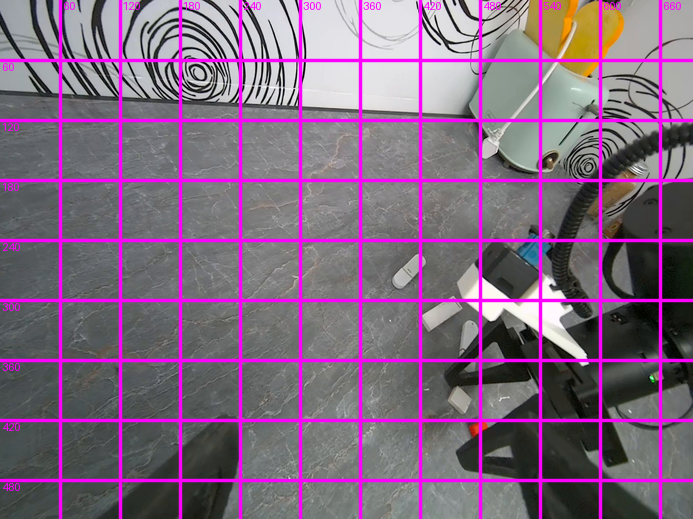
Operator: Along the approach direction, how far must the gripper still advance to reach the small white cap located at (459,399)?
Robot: 5.4 inches
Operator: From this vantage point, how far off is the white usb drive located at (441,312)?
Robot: 12.9 inches
